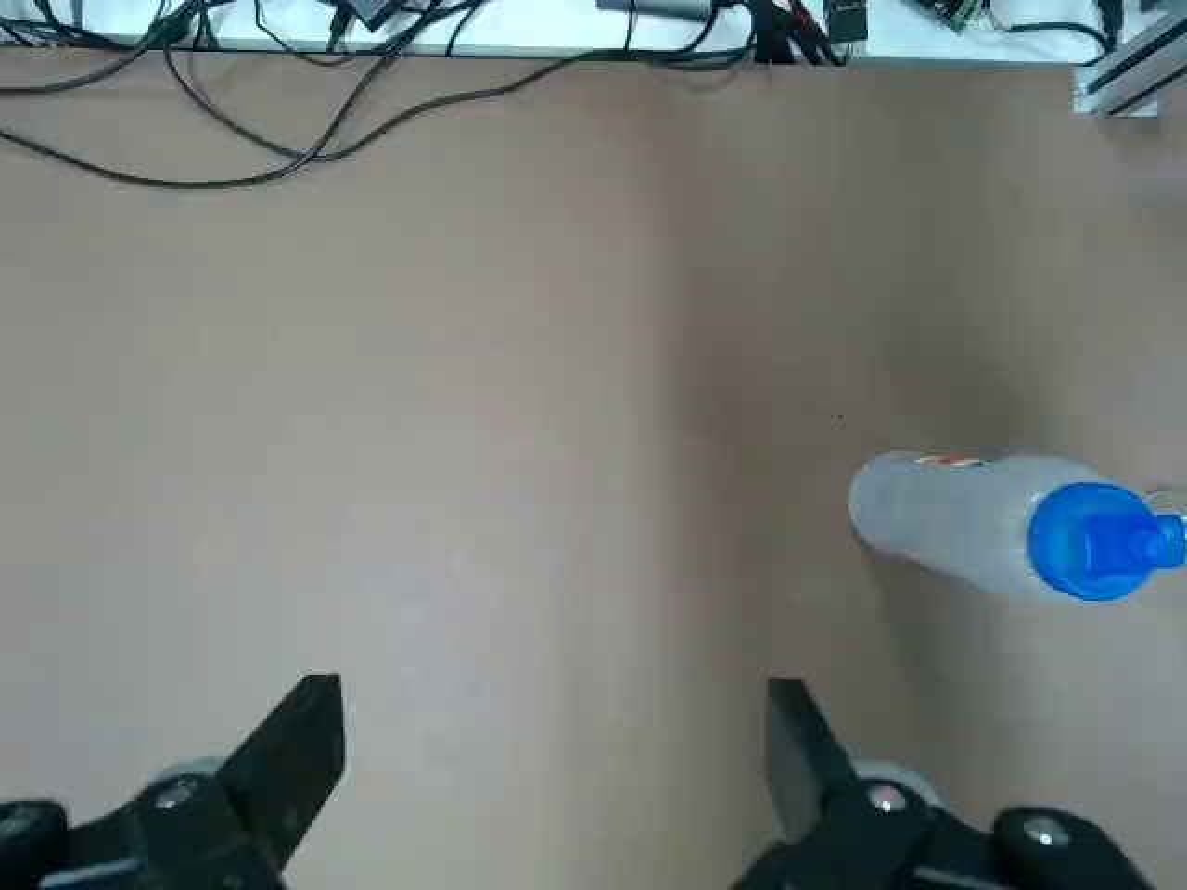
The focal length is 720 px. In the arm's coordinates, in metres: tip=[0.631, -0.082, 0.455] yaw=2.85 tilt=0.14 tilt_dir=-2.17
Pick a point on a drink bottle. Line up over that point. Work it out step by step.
Drink bottle: at (1013, 529)
Going straight down, the gripper lands at: (574, 517)
Gap right in the image ≈ 0.252 m
Gap up in the image ≈ 0.008 m
Image right, in the arm's axes = (cos(yaw), sin(yaw)) = (cos(2.85), sin(2.85)) = (-0.958, 0.287)
Image up, in the arm's axes = (-sin(yaw), cos(yaw)) = (-0.287, -0.958)
Move = gap right × image right + gap up × image up = 0.252 × (-0.958, 0.287) + 0.008 × (-0.287, -0.958) = (-0.244, 0.065) m
Target = tip + move = (0.631, -0.082) + (-0.244, 0.065) = (0.387, -0.017) m
Distance to move = √((-0.244)² + 0.065²) = 0.253 m
Lined up to begin with (within 0.02 m)? 0.253 ≥ 0.02, so no
